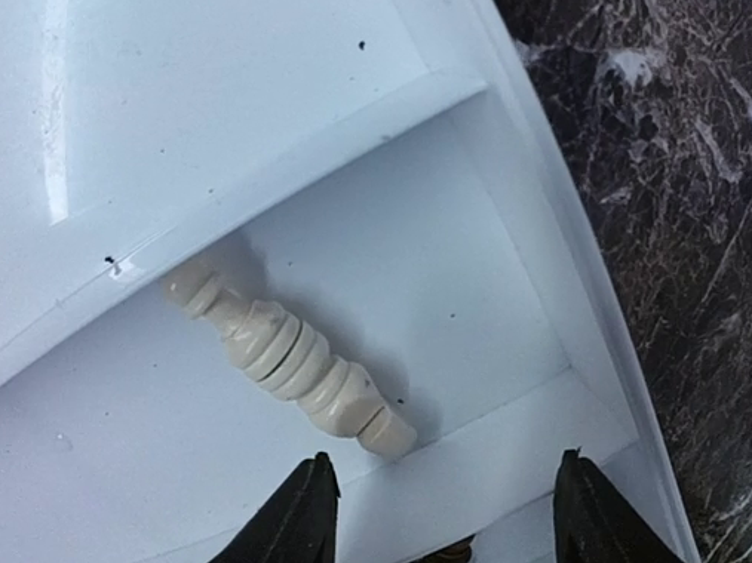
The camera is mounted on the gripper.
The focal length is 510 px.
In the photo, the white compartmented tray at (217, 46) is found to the left of the gripper.
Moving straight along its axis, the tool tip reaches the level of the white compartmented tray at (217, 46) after 3 cm.
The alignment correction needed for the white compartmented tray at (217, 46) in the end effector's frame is 4 cm to the left and 8 cm up.
